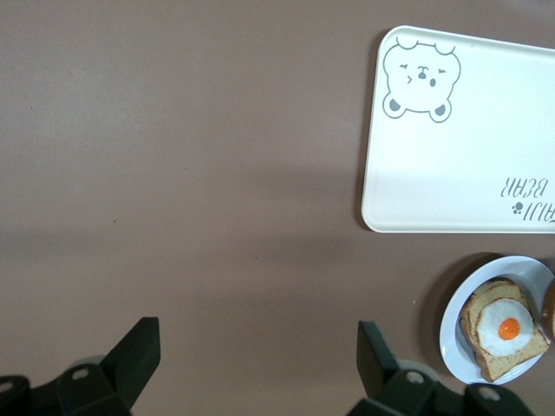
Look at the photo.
the tray @ (461, 147) offset from fingertips (inches; count left and down and forward as positive): -10.6, -4.9, +12.8
